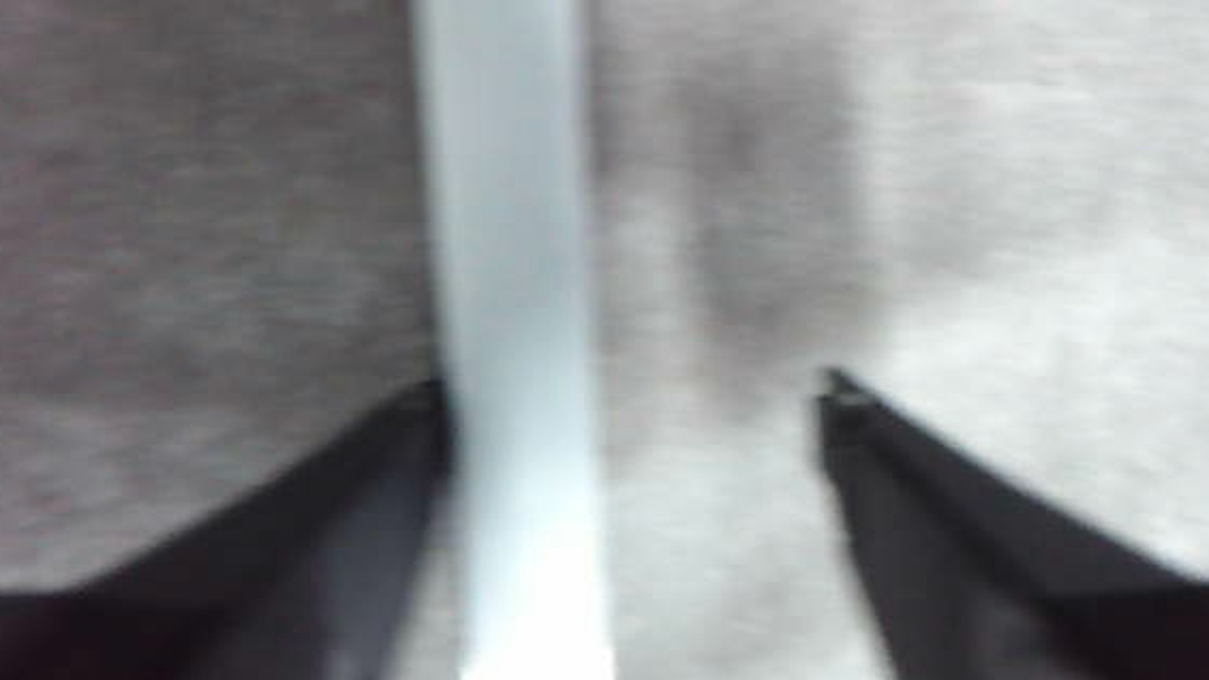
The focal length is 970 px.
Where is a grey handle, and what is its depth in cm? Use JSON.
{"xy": [501, 229], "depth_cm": 12.1}
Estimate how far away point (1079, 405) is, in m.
0.17
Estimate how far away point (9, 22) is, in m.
0.12
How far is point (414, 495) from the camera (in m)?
0.11
